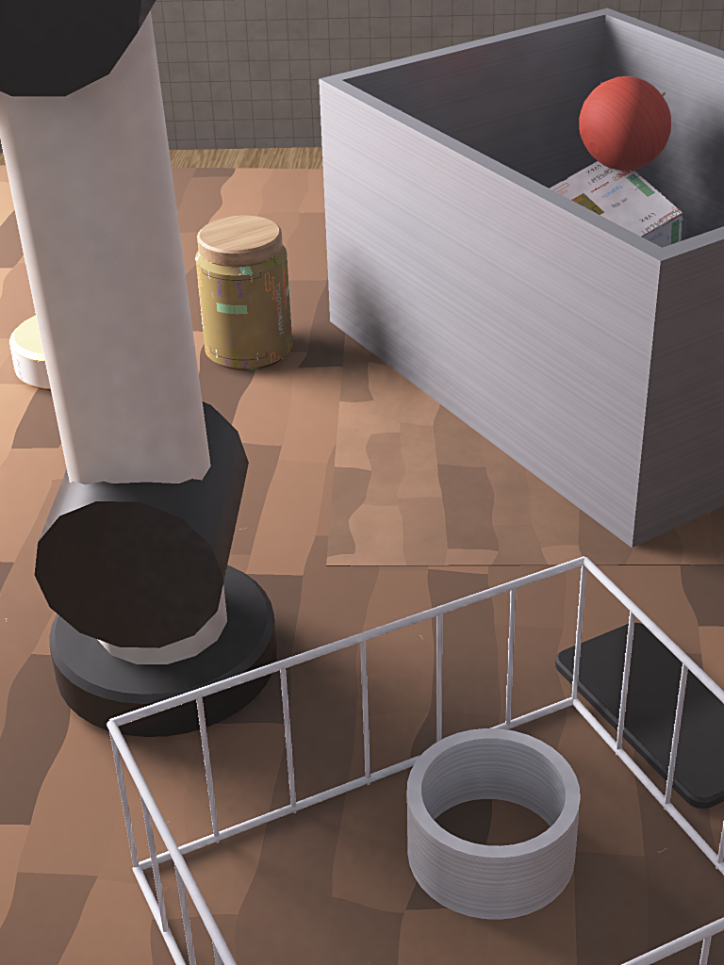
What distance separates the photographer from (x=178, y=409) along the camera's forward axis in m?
0.788

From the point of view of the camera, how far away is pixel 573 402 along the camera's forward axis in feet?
3.317

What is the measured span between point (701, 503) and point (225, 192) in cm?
70.3

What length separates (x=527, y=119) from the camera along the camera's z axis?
1284 mm

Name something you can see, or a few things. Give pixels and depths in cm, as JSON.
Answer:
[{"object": "jar", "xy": [244, 292], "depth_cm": 117.5}]

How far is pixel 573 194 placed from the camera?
1200mm

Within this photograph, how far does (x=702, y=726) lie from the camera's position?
0.855m

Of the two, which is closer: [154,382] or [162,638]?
[154,382]

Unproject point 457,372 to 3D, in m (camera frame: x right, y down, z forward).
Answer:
(0.075, -0.086, 1.131)

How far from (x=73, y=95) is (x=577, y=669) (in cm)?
43.8

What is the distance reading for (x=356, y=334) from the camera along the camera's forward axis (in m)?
1.253

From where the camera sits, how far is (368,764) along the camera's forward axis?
826 millimetres

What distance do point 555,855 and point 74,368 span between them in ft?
1.160

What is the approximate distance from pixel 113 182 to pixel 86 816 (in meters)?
0.357

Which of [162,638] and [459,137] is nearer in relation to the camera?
[162,638]

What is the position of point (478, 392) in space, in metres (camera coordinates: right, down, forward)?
(0.089, -0.069, 1.114)

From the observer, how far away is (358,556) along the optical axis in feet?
3.313

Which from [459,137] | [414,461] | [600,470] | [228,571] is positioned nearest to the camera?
[228,571]
